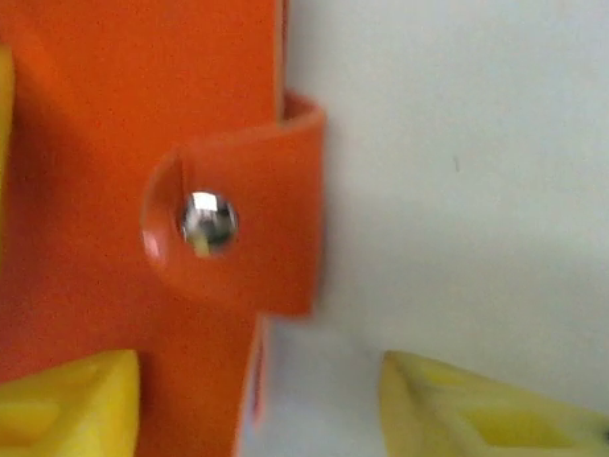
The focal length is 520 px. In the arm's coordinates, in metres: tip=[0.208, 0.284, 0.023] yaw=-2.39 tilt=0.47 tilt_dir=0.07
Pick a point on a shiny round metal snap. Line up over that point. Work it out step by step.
Shiny round metal snap: at (208, 221)
Where the gripper would land: (259, 375)
Gap right in the picture ~ -0.005 m
Gap up in the picture ~ 0.030 m
Picture right, in the arm's axes = (cos(yaw), sin(yaw)) = (cos(-2.39), sin(-2.39)) = (-0.731, -0.683)
Picture up, in the arm's axes = (-sin(yaw), cos(yaw)) = (0.683, -0.731)
Move = gap right * picture right + gap up * picture up = -0.005 * (-0.731, -0.683) + 0.030 * (0.683, -0.731) = (0.024, -0.019) m
New position = tip + move = (0.208, 0.284) + (0.024, -0.019) = (0.232, 0.265) m
Distance to move = sqrt(0.024**2 + (-0.019)**2) = 0.031 m
Lined up already (within 0.02 m)? 0.031 >= 0.02, so no
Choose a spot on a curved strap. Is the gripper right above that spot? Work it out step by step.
Curved strap: at (275, 256)
Where the gripper would land: (259, 375)
Gap right in the picture ~ 0.005 m
Gap up in the picture ~ 0.024 m
Picture right, in the arm's axes = (cos(yaw), sin(yaw)) = (cos(-2.39), sin(-2.39)) = (-0.731, -0.683)
Picture up, in the arm's axes = (-sin(yaw), cos(yaw)) = (0.683, -0.731)
Move = gap right * picture right + gap up * picture up = 0.005 * (-0.731, -0.683) + 0.024 * (0.683, -0.731) = (0.013, -0.021) m
New position = tip + move = (0.208, 0.284) + (0.013, -0.021) = (0.221, 0.263) m
Distance to move = sqrt(0.013**2 + (-0.021)**2) = 0.025 m
Lined up (within 0.02 m)? 0.025 >= 0.02, so no
